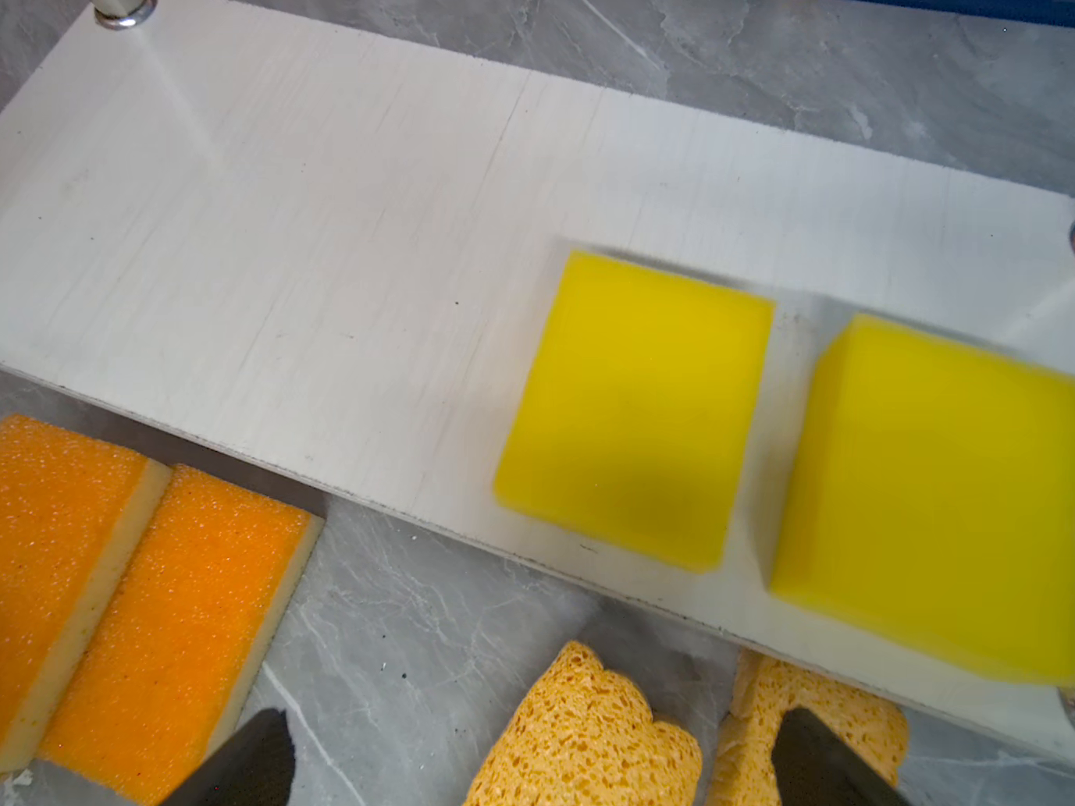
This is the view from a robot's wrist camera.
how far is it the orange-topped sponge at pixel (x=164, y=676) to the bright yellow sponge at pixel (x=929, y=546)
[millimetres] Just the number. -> 274
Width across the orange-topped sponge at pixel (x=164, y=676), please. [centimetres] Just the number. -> 6.6
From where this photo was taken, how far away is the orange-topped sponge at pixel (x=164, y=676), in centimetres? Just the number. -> 21.1
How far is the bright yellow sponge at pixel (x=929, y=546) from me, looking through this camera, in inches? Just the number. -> 5.7
